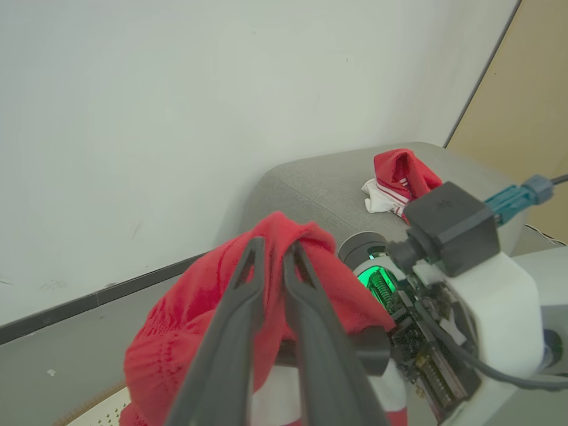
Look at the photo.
I'm wondering how far the point at (539, 127) is from the point at (254, 155). (in feet)
5.2

I'm wondering how far the point at (482, 94) is from the point at (563, 112). (in feet)
1.2

I'm wondering how far the point at (519, 121) is from the point at (525, 90). (in feet)
0.5

Depth-wise, the point at (563, 112) or the point at (482, 94): which comes first?
point at (563, 112)

